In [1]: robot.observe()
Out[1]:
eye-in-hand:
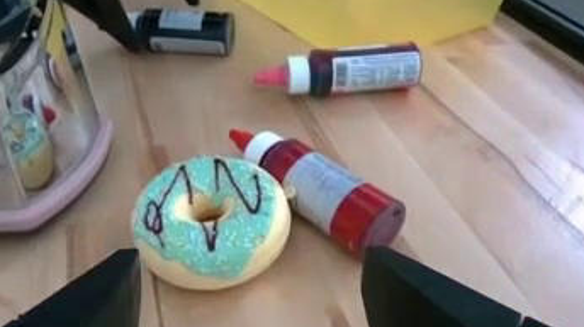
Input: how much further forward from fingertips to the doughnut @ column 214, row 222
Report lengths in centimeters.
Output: roughly 15.4 cm
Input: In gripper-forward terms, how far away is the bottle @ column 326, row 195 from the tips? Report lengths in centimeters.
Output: roughly 17.1 cm
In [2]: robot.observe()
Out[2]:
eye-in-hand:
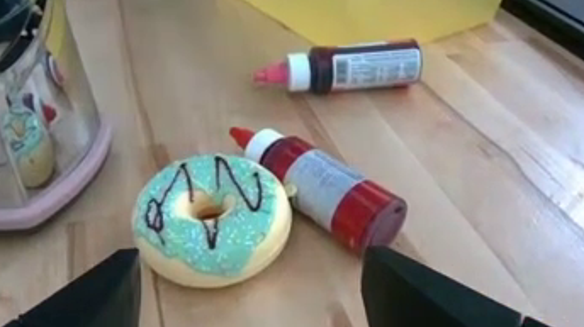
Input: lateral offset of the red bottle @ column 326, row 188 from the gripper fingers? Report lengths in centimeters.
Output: 4.9 cm to the right
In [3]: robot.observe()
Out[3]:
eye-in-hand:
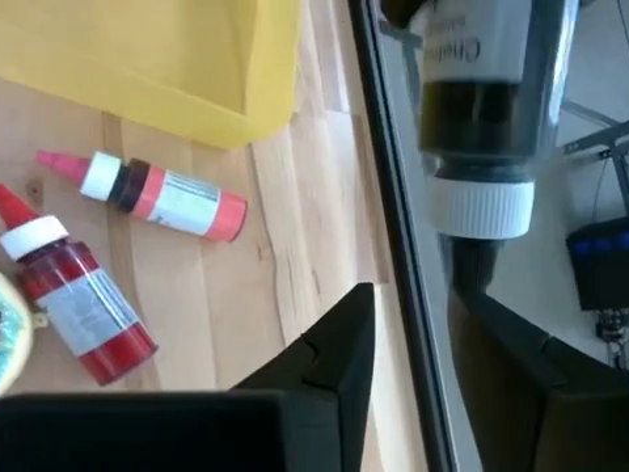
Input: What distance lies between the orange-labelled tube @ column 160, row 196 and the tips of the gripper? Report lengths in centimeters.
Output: roughly 21.5 cm
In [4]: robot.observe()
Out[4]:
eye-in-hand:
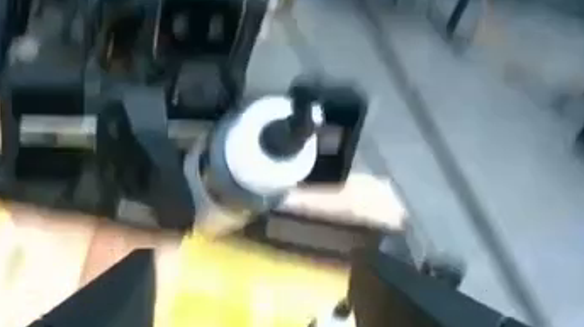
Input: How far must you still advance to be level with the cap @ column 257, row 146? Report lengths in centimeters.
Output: roughly 7.2 cm
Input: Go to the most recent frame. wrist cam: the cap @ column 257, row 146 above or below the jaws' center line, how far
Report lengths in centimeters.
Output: 0.5 cm up
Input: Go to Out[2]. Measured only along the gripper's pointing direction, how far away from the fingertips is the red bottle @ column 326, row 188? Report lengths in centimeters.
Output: roughly 17.3 cm
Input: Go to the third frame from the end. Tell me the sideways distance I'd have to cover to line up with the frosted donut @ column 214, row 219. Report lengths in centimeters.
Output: 1.0 cm to the left
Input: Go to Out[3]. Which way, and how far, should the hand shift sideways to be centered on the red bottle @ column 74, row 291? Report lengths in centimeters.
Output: 17.1 cm to the left
